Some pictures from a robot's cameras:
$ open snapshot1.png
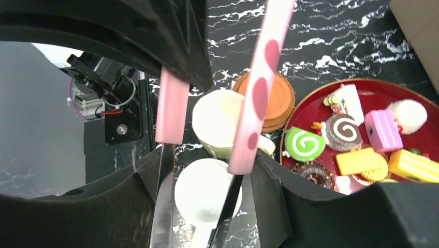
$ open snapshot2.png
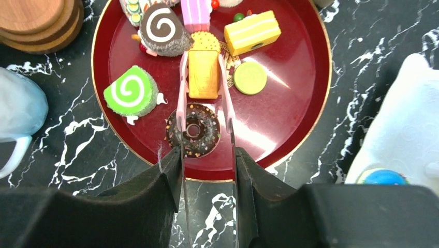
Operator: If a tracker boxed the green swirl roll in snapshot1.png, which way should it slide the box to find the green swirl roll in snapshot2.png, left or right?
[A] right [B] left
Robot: B
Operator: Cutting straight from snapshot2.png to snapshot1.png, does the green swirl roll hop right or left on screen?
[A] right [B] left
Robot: A
